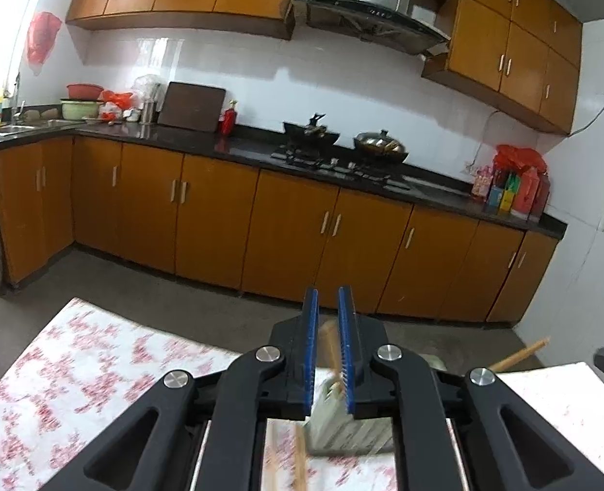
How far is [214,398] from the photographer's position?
7.0 cm

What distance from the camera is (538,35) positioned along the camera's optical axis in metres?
1.095

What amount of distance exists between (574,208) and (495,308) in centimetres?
87.5

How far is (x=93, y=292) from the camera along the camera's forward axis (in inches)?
50.16

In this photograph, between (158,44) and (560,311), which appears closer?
(560,311)

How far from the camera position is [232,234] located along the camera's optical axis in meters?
1.452

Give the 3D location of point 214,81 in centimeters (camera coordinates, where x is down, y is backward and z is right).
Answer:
(-103.0, -165.7, -58.7)

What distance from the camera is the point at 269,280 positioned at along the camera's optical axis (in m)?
1.559

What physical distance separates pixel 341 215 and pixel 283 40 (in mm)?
1188

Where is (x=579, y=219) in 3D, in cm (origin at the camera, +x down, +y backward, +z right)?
(-12.2, -128.3, 175.8)

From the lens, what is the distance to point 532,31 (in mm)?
1092

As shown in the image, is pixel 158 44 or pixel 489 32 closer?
pixel 489 32

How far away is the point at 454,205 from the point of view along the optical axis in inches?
56.27

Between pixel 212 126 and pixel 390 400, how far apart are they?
1907 mm

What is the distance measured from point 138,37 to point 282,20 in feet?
3.814

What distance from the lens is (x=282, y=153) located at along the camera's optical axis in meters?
1.539

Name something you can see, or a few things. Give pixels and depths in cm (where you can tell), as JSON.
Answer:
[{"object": "red-and-white floral cloth", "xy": [87, 371]}, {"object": "greenish utensil holder", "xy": [354, 429], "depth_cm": 27.7}]
